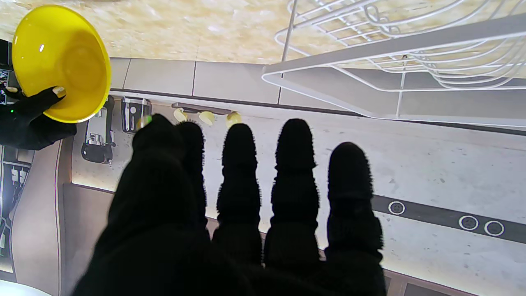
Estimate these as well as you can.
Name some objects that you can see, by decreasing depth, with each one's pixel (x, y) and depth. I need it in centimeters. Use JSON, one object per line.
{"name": "black silver device", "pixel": [96, 147], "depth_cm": 69.9}
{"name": "black silver device", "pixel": [133, 109], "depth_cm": 65.5}
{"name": "pale yellow fruit", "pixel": [179, 114], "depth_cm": 62.1}
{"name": "pale yellow fruit", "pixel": [207, 117], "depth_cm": 60.0}
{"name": "pale yellow fruit", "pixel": [234, 117], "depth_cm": 58.1}
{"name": "white wire dish rack", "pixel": [401, 47], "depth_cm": 13.9}

